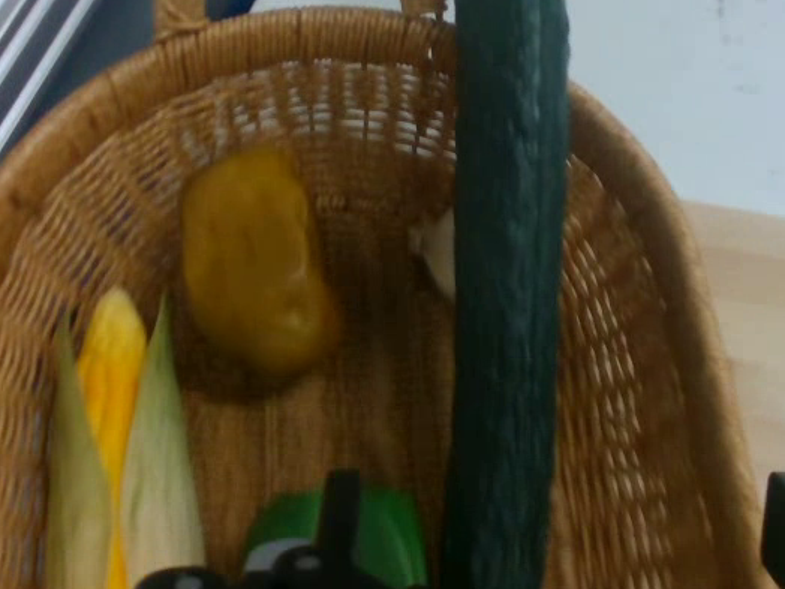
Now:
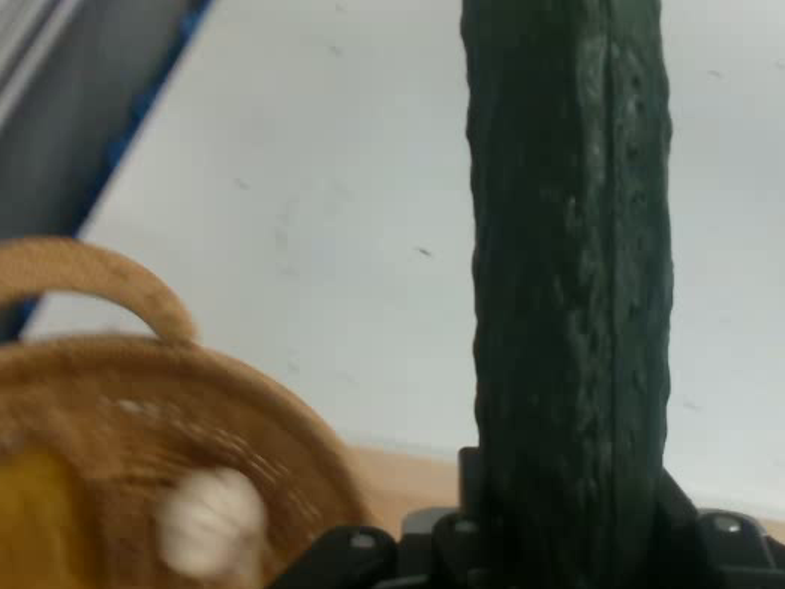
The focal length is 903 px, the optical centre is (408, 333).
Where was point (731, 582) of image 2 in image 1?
on the gripper
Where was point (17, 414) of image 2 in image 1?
[240, 110]
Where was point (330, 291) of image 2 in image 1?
hidden
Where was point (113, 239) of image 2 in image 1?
out of view
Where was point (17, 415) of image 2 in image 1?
[240, 112]
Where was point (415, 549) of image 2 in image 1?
moved
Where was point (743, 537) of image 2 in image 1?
on the gripper
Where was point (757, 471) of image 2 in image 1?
out of view
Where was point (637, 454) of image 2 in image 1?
moved
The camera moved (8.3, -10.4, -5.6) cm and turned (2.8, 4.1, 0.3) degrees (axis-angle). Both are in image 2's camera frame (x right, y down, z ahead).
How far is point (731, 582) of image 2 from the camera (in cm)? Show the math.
Match in image 1: it moves with the camera, so can't triangulate
Depth ≈ 11.2 cm
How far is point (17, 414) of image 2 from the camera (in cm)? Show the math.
Match in image 1: (240, 110)
Lens distortion: small
With the camera's turn undone = (240, 110) rotated by (-2.8, -4.1, -0.3) degrees = (173, 154)
Parallax in y = 154 - 414 = -260 px
Pixels from centre = 154 - 333 = -179 px
Depth = (focal length * move down - pixels from centre * move ahead) / parallax = (903 * (-10.4) - (-179) * (-5.6)) / (-260) = (-9391.2 - 1002.4) / (-260) = -10393.6 / (-260) = 40.0 cm
